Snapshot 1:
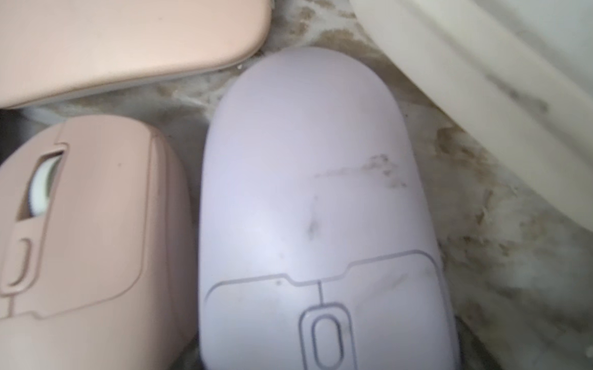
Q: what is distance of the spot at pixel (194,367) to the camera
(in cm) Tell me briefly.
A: 8.2 centimetres from the camera.
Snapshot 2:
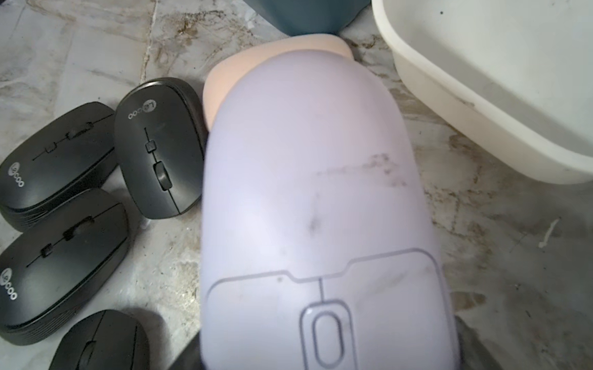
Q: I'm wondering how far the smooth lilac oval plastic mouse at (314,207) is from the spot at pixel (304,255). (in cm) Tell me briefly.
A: roughly 0.9 centimetres
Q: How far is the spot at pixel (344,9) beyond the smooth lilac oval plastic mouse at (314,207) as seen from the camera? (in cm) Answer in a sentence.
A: That's about 13.7 centimetres.
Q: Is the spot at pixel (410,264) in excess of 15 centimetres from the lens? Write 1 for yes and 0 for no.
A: 0
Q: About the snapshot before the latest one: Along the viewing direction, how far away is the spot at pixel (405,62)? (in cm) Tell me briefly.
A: Somewhere near 10.6 centimetres.
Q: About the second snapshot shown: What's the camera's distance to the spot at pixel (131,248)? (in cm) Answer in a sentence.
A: The depth is 25.2 centimetres.
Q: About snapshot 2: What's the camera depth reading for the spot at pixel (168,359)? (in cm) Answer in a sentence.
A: I'd estimate 22.7 centimetres.
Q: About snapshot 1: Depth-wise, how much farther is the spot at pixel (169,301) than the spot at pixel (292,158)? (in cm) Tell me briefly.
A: 2.1 centimetres farther.
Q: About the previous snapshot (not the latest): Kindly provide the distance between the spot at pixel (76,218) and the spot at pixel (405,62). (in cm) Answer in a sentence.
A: That's roughly 10.1 centimetres.
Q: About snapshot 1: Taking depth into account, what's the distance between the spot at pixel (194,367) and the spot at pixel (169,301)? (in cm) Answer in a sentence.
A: The distance is about 2.1 centimetres.
